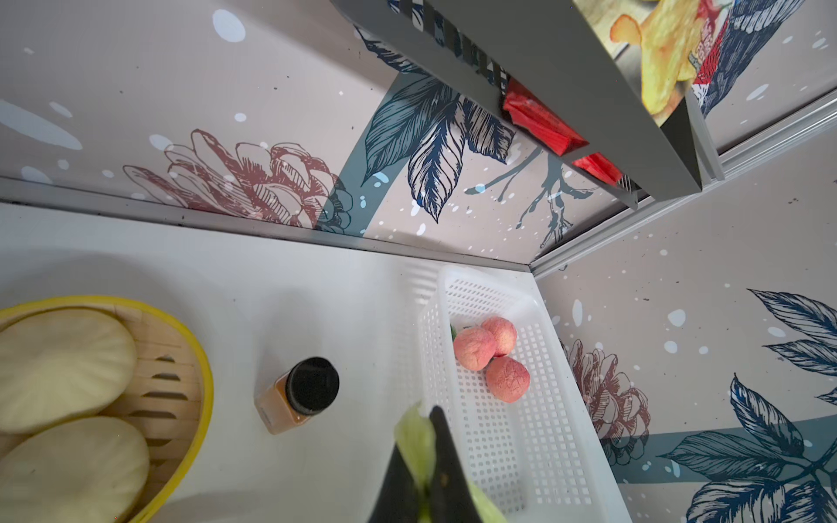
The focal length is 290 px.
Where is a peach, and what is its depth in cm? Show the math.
Location: (507, 375)
Edges: (496, 397), (517, 361)
Size in pixels = √((517 - 496)² + (397 - 361)²) = 42 px
Actual size ≈ 6.6 cm
Distance = focal length · actual size / size in pixels = 290 · 6.6 / 42 = 45.6 cm
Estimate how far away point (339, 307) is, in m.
0.413
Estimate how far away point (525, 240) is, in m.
0.771
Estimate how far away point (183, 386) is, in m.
0.254
